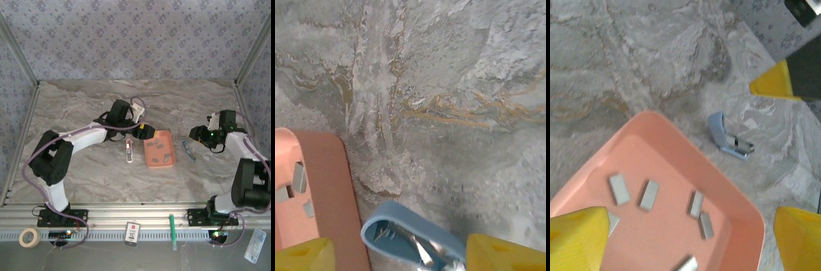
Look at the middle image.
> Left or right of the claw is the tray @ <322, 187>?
left
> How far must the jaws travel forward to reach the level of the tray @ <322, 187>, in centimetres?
8.5
